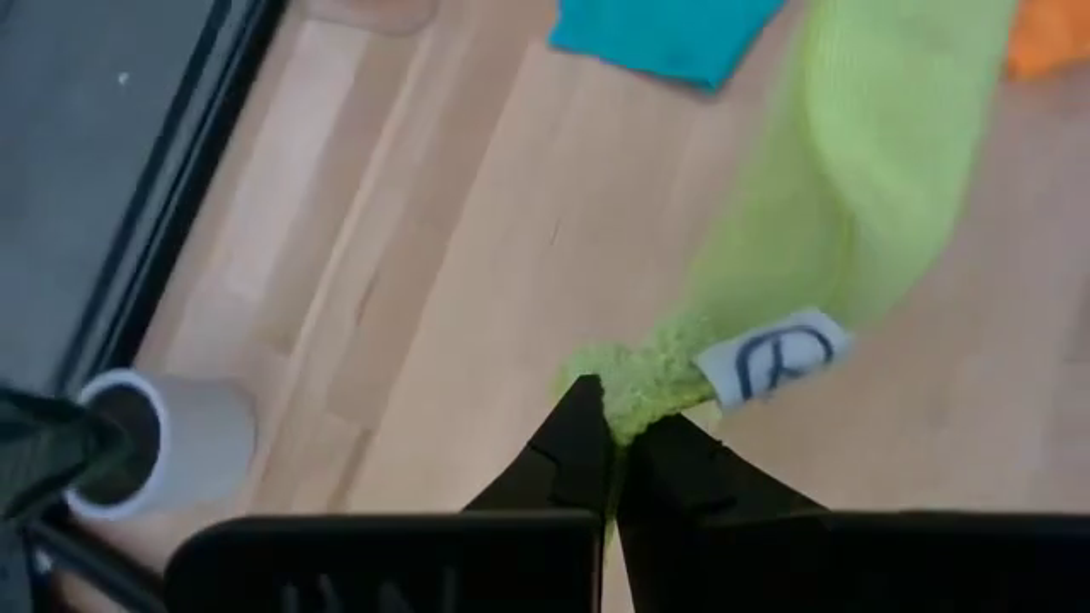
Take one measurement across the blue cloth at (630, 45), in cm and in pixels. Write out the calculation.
True span ≈ 13.9 cm
Opposite edges: (554, 45), (748, 45)
Apparent span = 748 − 554 = 194 px
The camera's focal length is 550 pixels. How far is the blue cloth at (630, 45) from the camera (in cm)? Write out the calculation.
Depth = focal length × true span / apparent span = 550 × 13.9 / 194 = 39.4 cm
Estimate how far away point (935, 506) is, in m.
0.299
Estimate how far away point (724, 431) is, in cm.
33.4
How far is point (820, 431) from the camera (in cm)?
32.0
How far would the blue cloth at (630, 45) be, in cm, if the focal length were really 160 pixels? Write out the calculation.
Depth = focal length × true span / apparent span = 160 × 13.9 / 194 = 11.5 cm
